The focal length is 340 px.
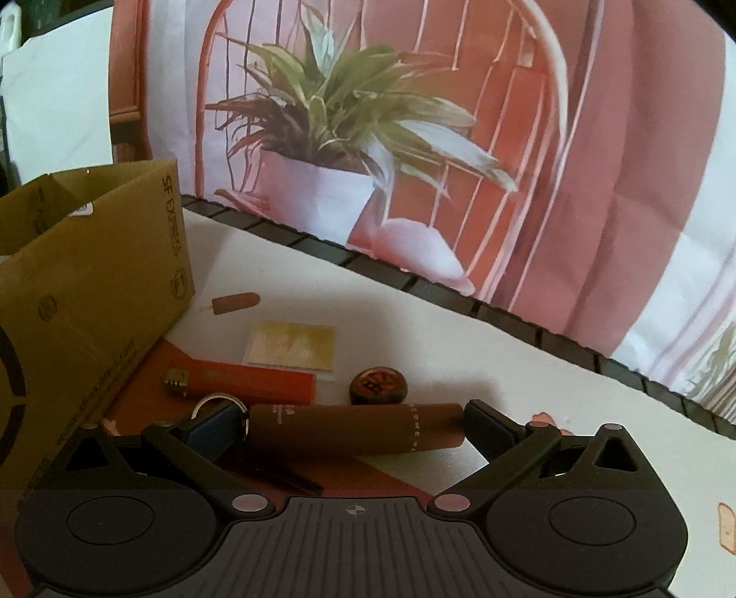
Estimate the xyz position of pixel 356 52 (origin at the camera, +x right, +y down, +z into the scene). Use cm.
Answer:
(0.5, -22.6, 22.5)

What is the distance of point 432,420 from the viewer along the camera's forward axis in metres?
0.15

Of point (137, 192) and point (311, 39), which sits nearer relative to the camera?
point (137, 192)

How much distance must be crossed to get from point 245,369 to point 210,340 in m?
0.04

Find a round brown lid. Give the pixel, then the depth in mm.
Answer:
[380,385], 176 mm

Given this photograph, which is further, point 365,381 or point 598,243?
point 598,243

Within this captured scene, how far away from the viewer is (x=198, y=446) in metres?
0.09

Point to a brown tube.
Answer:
(354, 431)

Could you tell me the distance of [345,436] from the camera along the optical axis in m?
0.14

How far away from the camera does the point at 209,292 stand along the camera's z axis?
244mm

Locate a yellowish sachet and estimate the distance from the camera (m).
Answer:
[289, 352], 0.204 m

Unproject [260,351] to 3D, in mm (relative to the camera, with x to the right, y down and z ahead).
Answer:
(-55, 19, 202)

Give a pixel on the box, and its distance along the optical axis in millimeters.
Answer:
(92, 285), 125 millimeters

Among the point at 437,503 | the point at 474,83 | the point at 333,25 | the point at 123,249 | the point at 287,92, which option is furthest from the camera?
the point at 287,92

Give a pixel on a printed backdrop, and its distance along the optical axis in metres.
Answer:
(414, 138), 0.247 metres

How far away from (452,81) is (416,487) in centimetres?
26.7

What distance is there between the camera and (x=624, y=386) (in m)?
0.21

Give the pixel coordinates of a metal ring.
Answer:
(216, 402)

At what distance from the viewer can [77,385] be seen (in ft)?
0.40

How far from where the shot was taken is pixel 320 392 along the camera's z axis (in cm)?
18.3

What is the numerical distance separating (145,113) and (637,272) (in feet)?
2.10

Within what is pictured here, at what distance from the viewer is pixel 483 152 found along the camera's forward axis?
22.4 centimetres

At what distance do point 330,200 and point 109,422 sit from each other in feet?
0.87
